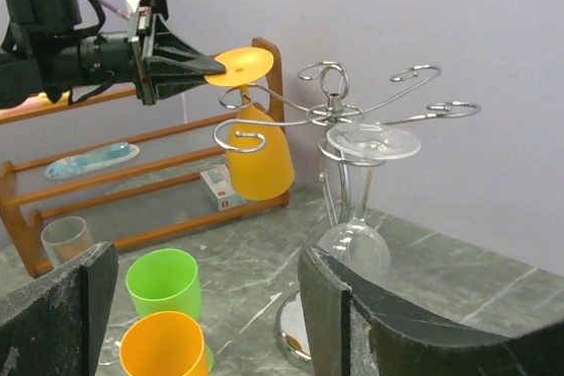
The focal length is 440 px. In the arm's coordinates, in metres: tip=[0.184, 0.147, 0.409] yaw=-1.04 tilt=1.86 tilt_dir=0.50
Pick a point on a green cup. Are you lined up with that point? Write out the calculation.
Green cup: at (161, 280)
Spot straight below the gripper: below the picture
Error right in the picture ≈ -0.103 m
Error up in the picture ≈ 0.283 m
Picture right, in the arm's axes = (cos(yaw), sin(yaw)) = (cos(-1.04), sin(-1.04)) = (0.506, -0.862)
Picture up, in the arm's axes = (-sin(yaw), cos(yaw)) = (0.862, 0.506)
Move = error right × picture right + error up × picture up = -0.103 × (0.506, -0.862) + 0.283 × (0.862, 0.506) = (0.192, 0.232) m
Target = tip + move = (0.184, 0.147) + (0.192, 0.232) = (0.376, 0.379) m
Distance to move = √(0.192² + 0.232²) = 0.301 m
Lined up (within 0.02 m)? 0.301 ≥ 0.02, so no
